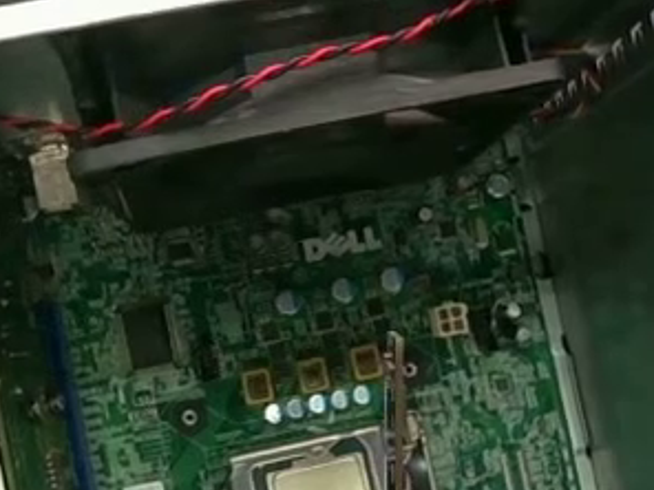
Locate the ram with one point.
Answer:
[396,477]

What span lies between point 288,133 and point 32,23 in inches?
1.81

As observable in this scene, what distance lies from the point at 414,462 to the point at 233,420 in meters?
0.062

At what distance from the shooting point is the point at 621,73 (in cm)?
22.4

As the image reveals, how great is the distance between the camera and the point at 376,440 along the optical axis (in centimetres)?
28.6

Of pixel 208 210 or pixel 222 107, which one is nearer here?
pixel 222 107

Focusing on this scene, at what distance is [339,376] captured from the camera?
29.0 centimetres

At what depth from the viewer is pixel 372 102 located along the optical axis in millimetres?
156

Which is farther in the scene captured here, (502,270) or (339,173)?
(502,270)

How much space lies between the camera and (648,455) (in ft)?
0.829

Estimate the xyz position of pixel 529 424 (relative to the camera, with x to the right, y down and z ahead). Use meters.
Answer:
(0.069, 0.062, 0.295)

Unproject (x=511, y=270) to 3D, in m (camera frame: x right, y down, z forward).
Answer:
(0.063, 0.009, 0.299)

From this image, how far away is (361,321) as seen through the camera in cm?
29.5

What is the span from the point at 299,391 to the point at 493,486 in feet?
0.242

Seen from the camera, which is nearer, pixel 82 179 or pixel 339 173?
pixel 82 179

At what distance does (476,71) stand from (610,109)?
0.091 m

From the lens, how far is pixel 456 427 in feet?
0.963

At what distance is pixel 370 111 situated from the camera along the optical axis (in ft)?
0.511
